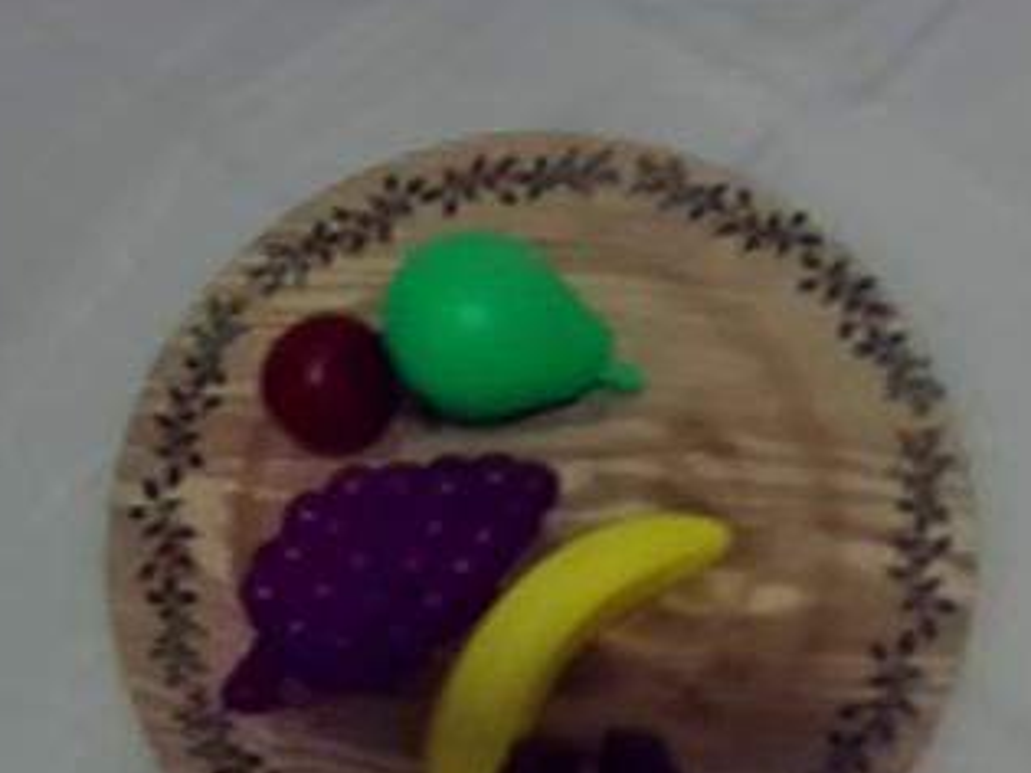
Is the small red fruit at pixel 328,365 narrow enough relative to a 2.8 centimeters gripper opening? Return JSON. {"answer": false}
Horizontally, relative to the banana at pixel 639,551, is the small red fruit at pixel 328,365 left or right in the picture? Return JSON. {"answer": "left"}
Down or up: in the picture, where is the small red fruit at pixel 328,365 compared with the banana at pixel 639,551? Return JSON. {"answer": "up"}
